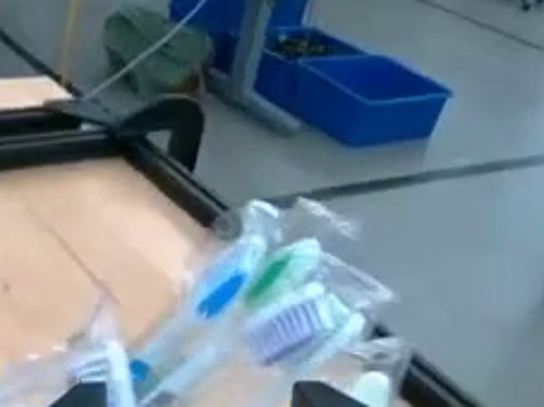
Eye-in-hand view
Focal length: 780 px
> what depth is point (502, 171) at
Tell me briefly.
The camera sees point (502, 171) at a depth of 129.1 in.
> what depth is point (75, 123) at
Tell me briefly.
The camera sees point (75, 123) at a depth of 26.3 in.
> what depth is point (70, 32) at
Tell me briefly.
The camera sees point (70, 32) at a depth of 125.3 in.
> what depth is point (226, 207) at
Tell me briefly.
The camera sees point (226, 207) at a depth of 23.8 in.
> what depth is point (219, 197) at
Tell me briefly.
The camera sees point (219, 197) at a depth of 24.2 in.
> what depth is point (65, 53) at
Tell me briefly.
The camera sees point (65, 53) at a depth of 124.1 in.
